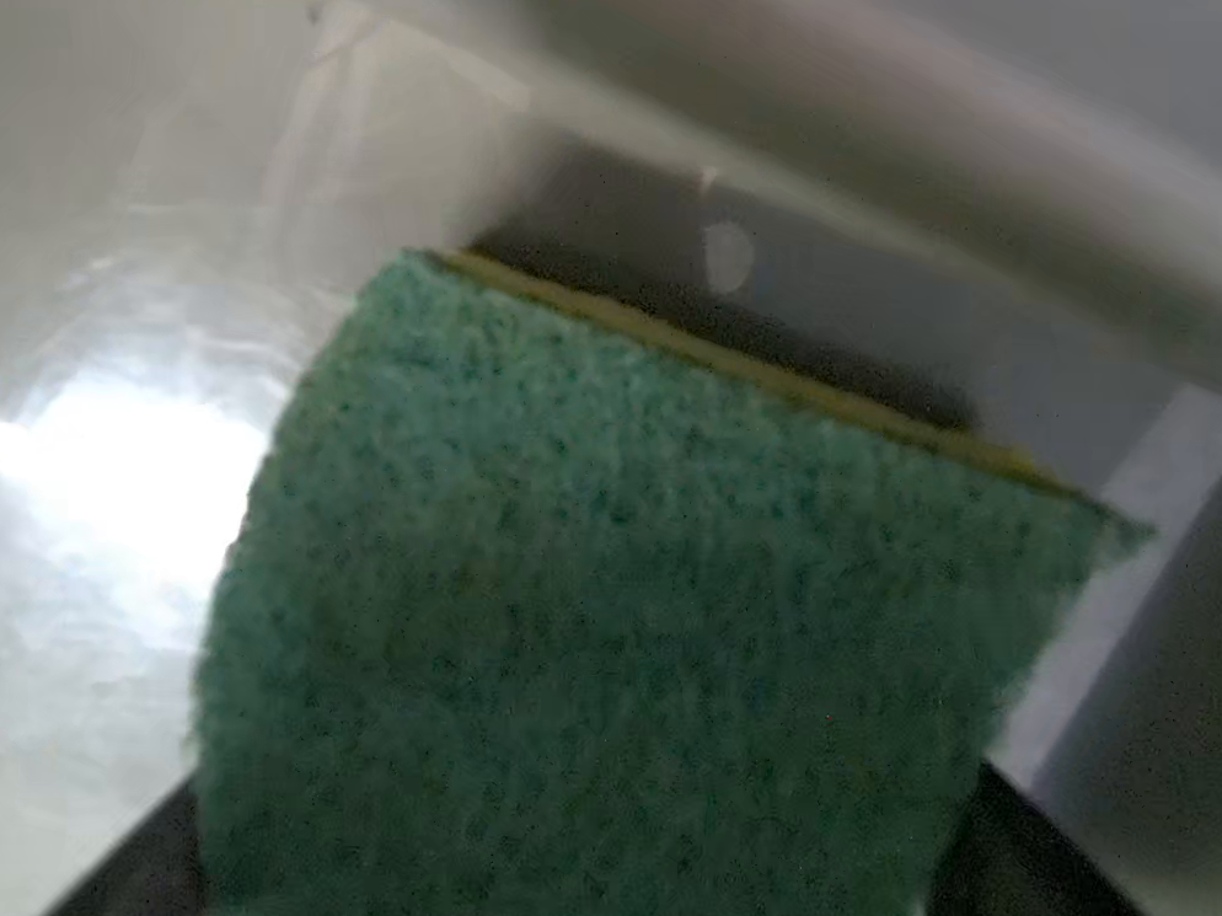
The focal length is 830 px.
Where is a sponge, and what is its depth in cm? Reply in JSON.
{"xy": [615, 571], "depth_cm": 6.7}
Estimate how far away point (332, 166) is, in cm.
8.4
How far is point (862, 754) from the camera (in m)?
0.068
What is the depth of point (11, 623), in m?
0.094
